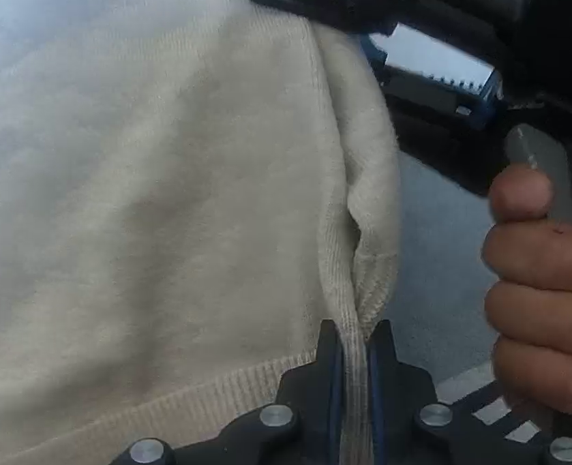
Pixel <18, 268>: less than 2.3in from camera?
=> no
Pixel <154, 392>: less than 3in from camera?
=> no
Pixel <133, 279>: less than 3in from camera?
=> no
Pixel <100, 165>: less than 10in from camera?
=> yes
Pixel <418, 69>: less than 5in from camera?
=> no
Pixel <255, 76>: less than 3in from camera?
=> no
